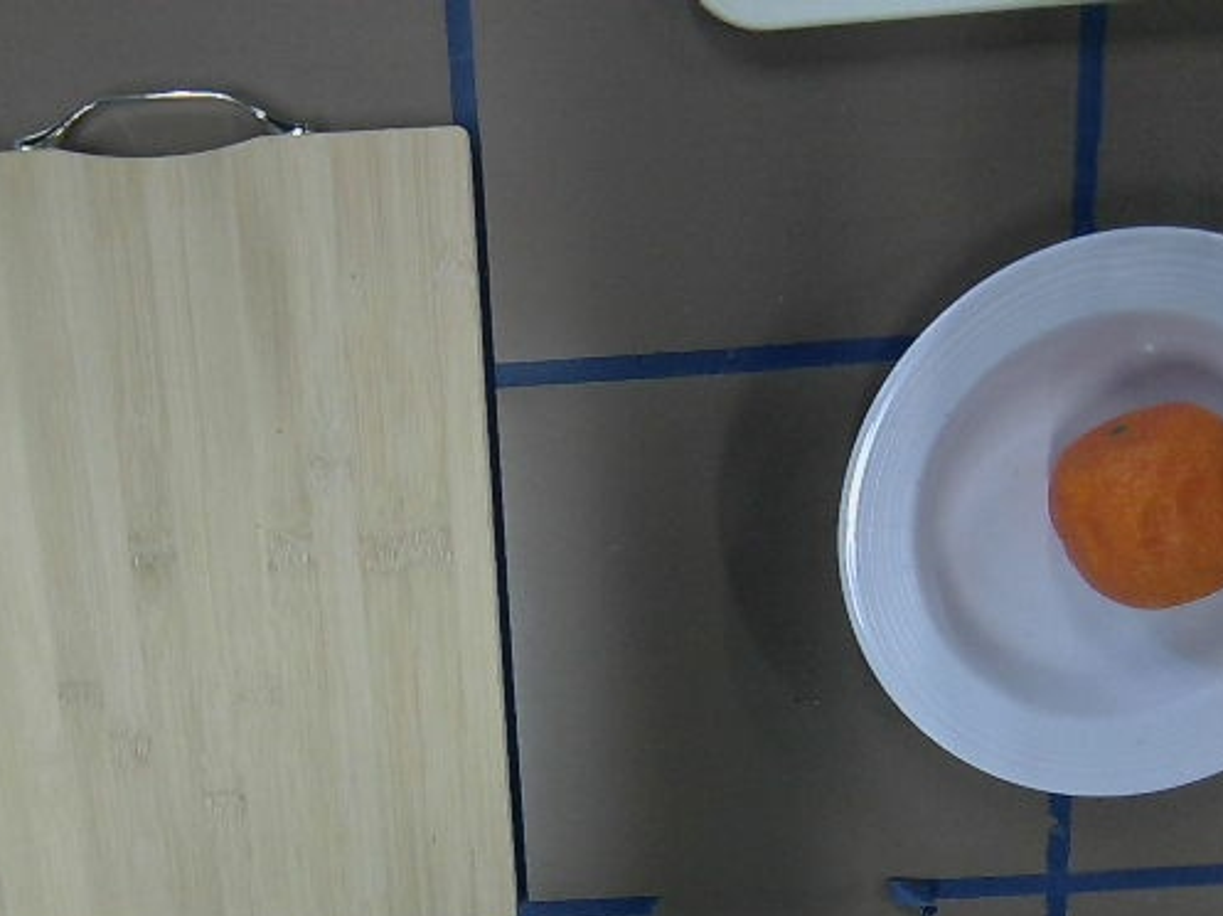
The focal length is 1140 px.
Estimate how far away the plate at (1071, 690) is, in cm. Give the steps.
Physical size: about 22.6 cm
Opposite edges: (1076, 240), (1076, 794)
Size in pixels = 794 - 240 = 554 px
Distance = focal length * physical size / size in pixels = 1140 * 22.6 / 554 = 46.5 cm
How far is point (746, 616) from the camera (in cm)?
49.5
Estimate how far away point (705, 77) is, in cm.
45.5
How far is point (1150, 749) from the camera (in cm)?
48.1
